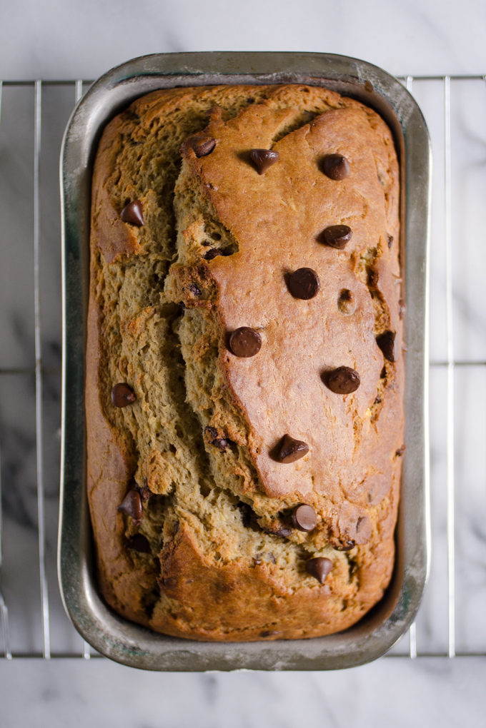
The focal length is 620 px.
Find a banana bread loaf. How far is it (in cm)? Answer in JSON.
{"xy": [244, 360], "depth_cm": 20.4}
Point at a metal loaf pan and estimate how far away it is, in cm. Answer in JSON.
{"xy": [417, 362], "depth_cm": 24.3}
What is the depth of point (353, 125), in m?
0.23
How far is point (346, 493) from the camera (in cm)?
21.5
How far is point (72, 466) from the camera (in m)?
0.24
